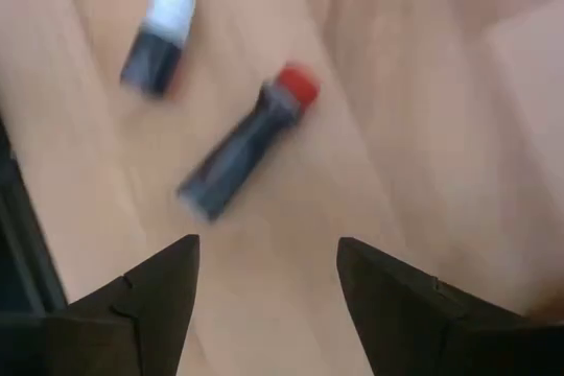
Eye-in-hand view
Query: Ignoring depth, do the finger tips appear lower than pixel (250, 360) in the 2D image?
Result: no
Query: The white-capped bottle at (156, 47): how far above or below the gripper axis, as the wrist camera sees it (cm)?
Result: up by 6.1
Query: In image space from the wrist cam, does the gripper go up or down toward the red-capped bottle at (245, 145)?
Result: up
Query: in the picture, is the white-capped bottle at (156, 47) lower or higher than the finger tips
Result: higher
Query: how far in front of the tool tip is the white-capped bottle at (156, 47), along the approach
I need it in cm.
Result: 4.3
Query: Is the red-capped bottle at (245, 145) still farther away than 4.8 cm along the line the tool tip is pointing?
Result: no
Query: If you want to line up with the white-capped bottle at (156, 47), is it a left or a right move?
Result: left
